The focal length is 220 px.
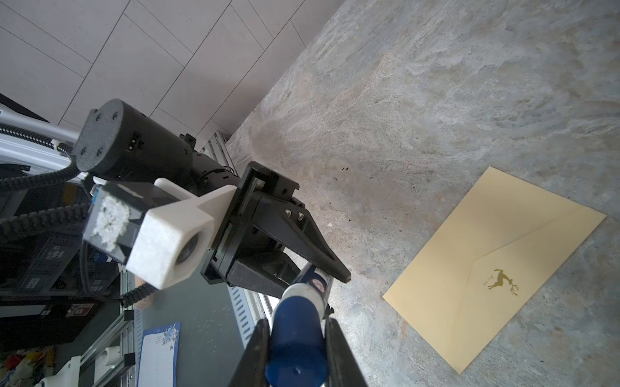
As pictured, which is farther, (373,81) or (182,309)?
(182,309)

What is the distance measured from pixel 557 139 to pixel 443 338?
0.265 m

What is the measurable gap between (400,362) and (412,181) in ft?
0.785

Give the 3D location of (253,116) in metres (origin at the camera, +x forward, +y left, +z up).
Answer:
(0.617, 0.129, 0.246)

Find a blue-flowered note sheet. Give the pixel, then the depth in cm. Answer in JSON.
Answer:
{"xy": [157, 355], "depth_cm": 54.3}

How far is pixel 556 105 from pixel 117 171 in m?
0.480

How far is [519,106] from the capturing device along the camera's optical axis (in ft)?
0.962

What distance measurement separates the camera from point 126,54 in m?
0.489

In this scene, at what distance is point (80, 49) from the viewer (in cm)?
45.5

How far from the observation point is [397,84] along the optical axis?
401 mm

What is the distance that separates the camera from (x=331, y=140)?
0.447 m

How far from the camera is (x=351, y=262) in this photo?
1.167 ft

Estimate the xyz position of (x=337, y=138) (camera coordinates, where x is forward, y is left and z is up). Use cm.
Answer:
(43.9, -7.9, 13.3)

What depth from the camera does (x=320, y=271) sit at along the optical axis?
151mm

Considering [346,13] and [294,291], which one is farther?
[346,13]

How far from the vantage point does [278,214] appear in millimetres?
161

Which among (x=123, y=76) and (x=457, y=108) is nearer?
(x=457, y=108)

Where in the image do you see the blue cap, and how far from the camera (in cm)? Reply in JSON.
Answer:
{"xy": [295, 335], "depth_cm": 8.1}

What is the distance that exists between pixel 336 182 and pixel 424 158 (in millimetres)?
148
